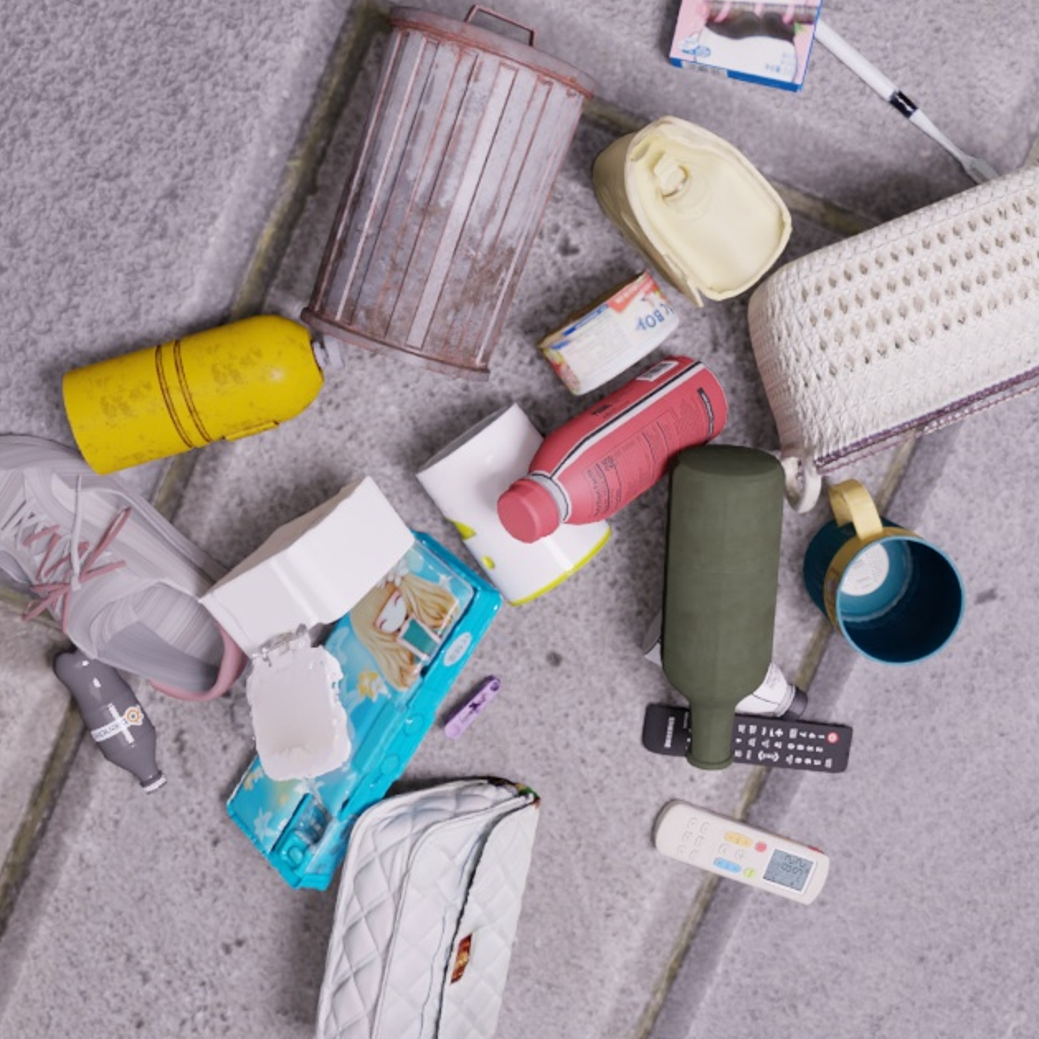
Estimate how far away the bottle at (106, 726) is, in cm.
98.8
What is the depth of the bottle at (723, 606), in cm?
95.3
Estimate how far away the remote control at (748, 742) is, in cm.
104.2
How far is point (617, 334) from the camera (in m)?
0.941
